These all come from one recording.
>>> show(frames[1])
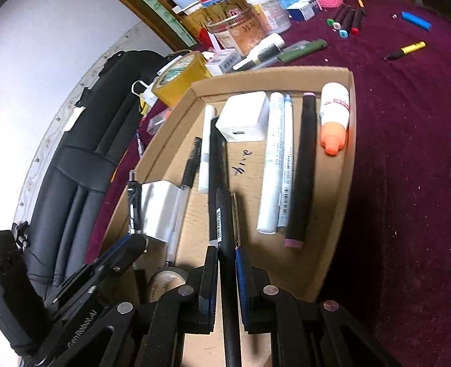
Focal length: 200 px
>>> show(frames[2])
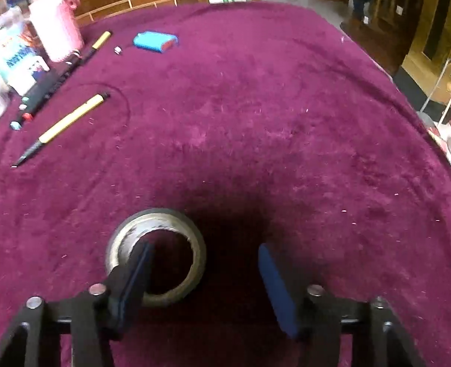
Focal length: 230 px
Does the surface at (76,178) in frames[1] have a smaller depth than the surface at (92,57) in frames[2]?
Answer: no
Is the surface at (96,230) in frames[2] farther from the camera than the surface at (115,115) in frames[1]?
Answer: no
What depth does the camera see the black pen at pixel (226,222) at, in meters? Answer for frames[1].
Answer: around 0.130 m
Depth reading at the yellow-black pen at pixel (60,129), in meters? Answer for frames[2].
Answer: around 0.194 m
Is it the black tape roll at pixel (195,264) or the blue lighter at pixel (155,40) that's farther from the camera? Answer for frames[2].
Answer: the blue lighter
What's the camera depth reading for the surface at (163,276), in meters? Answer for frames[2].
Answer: around 0.125 m
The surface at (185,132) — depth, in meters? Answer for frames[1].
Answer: around 0.253 m
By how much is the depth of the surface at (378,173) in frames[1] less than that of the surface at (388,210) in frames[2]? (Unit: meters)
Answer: 0.024 m
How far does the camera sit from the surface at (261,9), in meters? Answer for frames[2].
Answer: around 0.371 m
